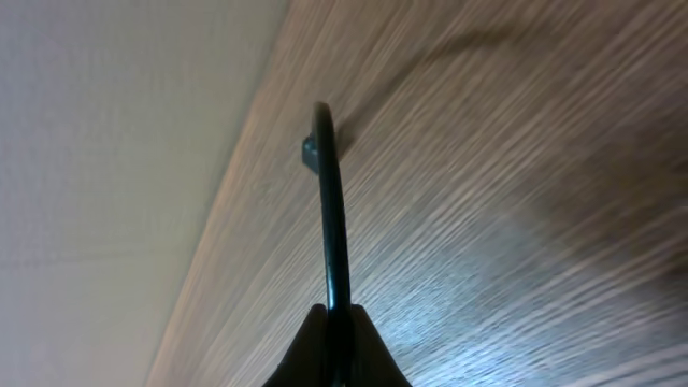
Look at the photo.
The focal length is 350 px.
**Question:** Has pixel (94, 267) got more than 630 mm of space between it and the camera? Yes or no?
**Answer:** no

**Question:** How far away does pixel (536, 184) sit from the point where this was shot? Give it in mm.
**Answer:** 113 mm

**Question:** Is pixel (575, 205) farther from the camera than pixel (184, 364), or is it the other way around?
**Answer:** pixel (184, 364)

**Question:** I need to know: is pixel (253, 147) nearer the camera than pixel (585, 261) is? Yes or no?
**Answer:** no

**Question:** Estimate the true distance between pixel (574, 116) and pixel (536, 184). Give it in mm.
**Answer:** 23 mm

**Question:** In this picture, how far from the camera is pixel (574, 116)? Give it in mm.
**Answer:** 104 mm

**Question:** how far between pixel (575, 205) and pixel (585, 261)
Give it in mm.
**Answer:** 17 mm

